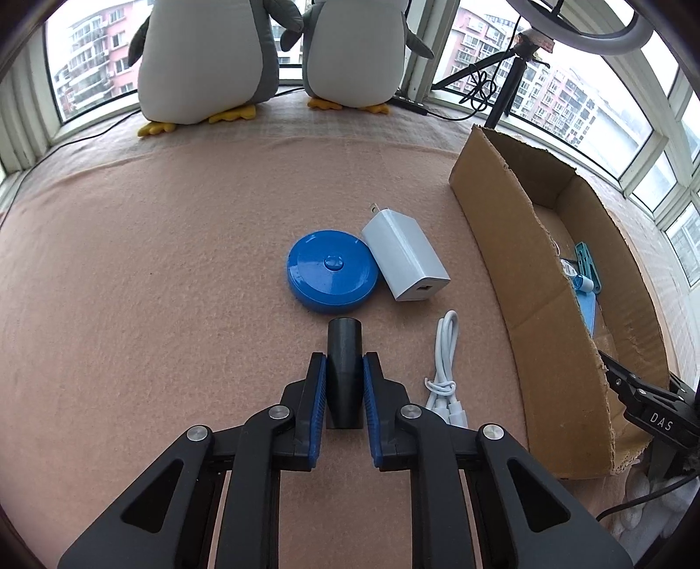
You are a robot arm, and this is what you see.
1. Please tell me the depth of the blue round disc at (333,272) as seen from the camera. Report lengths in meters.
0.14m
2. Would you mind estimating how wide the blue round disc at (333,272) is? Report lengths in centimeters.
5cm
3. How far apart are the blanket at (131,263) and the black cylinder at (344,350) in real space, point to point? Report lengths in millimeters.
147mm
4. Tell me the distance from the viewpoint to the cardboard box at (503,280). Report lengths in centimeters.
15cm
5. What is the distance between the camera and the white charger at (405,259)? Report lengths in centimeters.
13cm
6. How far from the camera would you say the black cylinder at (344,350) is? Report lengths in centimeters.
12cm
